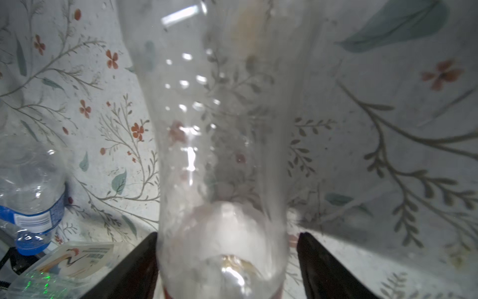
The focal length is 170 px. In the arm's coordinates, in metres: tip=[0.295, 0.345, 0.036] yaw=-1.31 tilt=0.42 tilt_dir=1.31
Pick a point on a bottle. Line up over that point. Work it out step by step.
Bottle: at (33, 195)
Going straight down, the gripper lands at: (241, 213)
Error right in the picture ≈ -0.178 m
Error up in the picture ≈ -0.002 m
Picture right, in the arm's axes = (cos(yaw), sin(yaw)) = (cos(-1.31), sin(-1.31)) = (0.258, -0.966)
Picture up, in the arm's axes = (-sin(yaw), cos(yaw)) = (0.966, 0.258)
Move = error right × picture right + error up × picture up = -0.178 × (0.258, -0.966) + (-0.002) × (0.966, 0.258) = (-0.048, 0.171) m
New position = tip + move = (0.295, 0.345) + (-0.048, 0.171) = (0.247, 0.516) m
Distance to move = √((-0.048)² + 0.171²) = 0.178 m
Lined up to begin with (within 0.02 m)? 0.178 ≥ 0.02, so no
